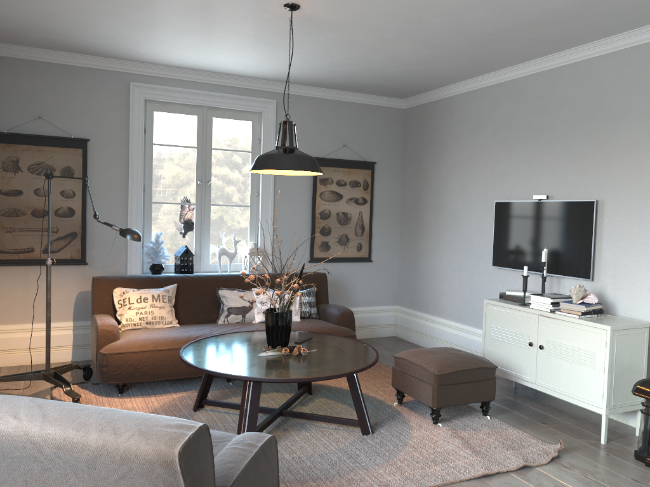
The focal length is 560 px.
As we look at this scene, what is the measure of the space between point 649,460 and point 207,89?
15.3 feet

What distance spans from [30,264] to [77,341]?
800 mm

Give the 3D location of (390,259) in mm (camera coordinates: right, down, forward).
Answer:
(758, 231, 6554)

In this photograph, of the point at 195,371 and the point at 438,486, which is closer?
the point at 438,486

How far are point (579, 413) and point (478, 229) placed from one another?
1.89m

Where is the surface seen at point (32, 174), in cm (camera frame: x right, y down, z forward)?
(-253, -56, 486)

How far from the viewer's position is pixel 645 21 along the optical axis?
3704mm

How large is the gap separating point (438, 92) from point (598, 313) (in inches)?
116

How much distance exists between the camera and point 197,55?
4.87m

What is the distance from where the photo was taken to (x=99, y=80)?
16.7 ft

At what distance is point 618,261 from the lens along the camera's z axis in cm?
405

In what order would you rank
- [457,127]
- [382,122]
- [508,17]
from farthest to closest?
[382,122]
[457,127]
[508,17]

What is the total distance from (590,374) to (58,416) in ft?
10.6

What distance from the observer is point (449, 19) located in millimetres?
3799

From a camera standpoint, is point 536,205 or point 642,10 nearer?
point 642,10

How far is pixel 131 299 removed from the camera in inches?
179

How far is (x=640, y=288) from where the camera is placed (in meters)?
3.90

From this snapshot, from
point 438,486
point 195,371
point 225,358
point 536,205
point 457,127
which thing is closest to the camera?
point 438,486

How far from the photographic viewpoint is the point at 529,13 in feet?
11.9

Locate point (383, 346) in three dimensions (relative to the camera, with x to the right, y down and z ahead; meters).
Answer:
(0.63, 1.15, 6.05)

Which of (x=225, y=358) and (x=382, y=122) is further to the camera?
(x=382, y=122)

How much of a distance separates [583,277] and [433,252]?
193cm

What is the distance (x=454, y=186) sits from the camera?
5.71 metres
